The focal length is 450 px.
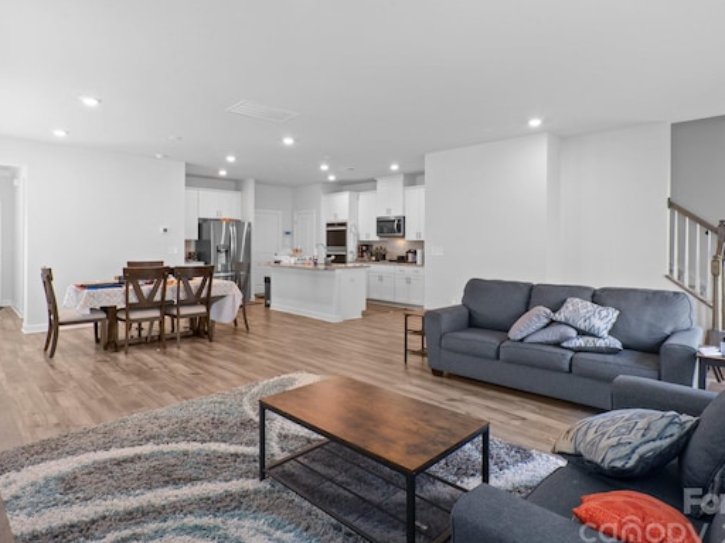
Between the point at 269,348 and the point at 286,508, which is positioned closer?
the point at 286,508

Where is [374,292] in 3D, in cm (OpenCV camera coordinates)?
(26, 43, 943)

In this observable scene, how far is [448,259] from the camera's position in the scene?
6.70 m

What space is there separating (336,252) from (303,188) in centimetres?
183

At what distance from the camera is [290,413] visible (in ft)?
7.31

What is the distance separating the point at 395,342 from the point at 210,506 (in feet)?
12.2

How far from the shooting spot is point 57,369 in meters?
4.47

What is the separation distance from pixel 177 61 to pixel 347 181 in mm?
6734

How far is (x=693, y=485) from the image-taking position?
1.37 m

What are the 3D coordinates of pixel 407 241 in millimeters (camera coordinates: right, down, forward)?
(945, -643, 9370)

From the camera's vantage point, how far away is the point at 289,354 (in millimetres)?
5073

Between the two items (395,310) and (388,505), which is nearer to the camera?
(388,505)

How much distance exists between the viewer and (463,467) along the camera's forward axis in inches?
96.4

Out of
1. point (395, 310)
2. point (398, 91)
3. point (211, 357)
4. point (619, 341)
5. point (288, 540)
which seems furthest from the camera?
point (395, 310)

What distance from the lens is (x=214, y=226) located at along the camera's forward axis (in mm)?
8978

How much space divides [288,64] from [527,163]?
11.5ft

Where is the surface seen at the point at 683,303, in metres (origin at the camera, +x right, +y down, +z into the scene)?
(2.46, 0.24, 3.35)

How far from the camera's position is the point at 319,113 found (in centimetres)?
493

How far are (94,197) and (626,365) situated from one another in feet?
23.6

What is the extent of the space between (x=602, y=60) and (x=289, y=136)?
3.78 m

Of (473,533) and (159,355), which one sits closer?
(473,533)

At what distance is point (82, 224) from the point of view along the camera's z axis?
6.79 metres

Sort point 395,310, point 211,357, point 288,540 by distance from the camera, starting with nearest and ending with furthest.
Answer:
1. point 288,540
2. point 211,357
3. point 395,310
